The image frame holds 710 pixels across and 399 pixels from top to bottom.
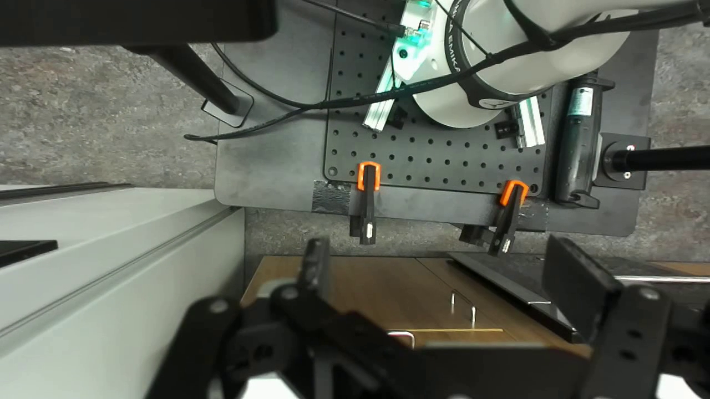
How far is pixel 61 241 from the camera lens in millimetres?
380

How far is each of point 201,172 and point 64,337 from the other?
106.3 cm

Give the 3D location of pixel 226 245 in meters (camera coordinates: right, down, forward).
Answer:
(-0.329, 0.115, 1.032)

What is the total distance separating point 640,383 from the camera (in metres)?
0.075

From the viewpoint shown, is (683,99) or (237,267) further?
(683,99)

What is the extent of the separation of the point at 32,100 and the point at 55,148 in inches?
6.36

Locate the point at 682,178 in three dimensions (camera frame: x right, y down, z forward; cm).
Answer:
(119.1, -8.0, 148.8)

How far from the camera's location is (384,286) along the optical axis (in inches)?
36.67

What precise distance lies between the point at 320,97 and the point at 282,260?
726 mm

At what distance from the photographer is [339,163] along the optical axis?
0.542 metres

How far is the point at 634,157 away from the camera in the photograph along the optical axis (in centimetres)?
56.0

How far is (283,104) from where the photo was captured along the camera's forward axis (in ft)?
1.742

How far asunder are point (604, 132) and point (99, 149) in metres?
1.406

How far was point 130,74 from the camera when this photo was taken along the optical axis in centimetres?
130.8

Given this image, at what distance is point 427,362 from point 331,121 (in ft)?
1.576

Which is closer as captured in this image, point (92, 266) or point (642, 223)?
point (92, 266)

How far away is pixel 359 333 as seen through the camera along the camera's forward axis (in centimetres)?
9.2

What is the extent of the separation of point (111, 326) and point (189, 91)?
106.1 cm

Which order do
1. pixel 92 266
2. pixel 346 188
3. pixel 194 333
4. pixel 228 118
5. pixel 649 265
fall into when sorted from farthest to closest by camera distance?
1. pixel 649 265
2. pixel 346 188
3. pixel 228 118
4. pixel 92 266
5. pixel 194 333

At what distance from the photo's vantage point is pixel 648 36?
582 mm

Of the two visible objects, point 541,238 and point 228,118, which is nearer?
point 228,118

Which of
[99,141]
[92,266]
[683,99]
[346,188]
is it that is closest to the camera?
[92,266]

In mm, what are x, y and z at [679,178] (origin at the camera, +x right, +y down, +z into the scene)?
(1180, -82, 1486)
